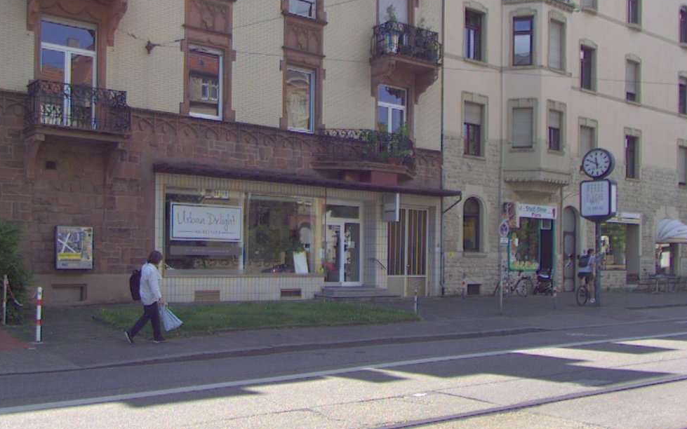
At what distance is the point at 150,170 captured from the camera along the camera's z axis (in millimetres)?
18276

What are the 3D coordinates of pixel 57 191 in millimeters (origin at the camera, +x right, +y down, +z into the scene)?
(-7144, -563, 16494)

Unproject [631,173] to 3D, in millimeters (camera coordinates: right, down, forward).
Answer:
(13407, -1809, 35184)

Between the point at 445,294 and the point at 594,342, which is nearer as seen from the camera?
the point at 594,342

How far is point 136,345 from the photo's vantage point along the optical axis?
1070 cm

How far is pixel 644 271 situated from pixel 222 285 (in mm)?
24141

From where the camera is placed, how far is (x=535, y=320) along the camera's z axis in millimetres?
18012

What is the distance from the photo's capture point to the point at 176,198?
75.5ft

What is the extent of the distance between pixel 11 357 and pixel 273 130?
12919 millimetres

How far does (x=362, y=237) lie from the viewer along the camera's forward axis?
24.1 m

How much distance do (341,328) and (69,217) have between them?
7.70 m

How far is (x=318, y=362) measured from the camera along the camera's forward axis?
9813 mm

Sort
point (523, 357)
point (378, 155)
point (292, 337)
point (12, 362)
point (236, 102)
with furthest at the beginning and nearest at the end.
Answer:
point (378, 155) → point (236, 102) → point (292, 337) → point (523, 357) → point (12, 362)

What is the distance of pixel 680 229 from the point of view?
36076 mm

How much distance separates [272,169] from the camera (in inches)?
783

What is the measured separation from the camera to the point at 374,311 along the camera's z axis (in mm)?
16074

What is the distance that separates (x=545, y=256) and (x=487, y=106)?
6.87 m

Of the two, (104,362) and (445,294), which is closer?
(104,362)

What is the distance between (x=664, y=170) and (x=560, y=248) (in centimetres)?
933

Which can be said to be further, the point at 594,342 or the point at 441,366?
the point at 594,342

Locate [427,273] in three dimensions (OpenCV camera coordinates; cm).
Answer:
(296, 209, 2575)

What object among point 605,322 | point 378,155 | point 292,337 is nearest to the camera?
point 292,337

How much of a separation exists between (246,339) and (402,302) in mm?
9365
